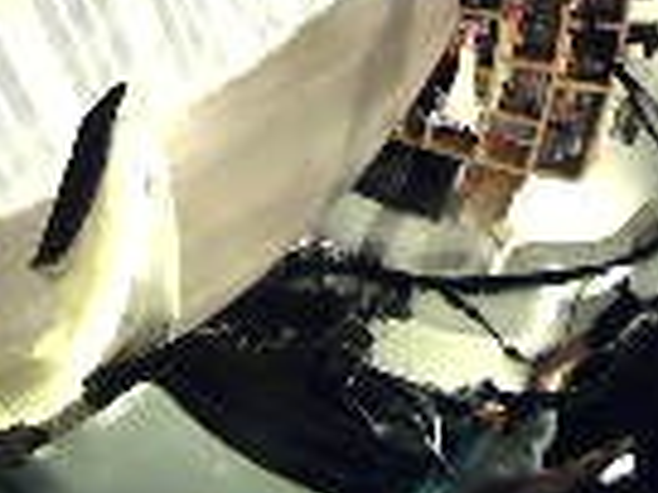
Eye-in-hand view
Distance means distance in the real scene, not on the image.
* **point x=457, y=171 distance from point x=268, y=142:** 274.8 centimeters.
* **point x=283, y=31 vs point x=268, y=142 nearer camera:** Point x=283, y=31.
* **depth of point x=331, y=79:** 38.5 centimeters.
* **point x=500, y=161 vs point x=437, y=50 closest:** Point x=437, y=50.
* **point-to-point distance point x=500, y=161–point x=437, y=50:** 218.0 centimeters.
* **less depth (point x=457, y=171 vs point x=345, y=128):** Point x=345, y=128.
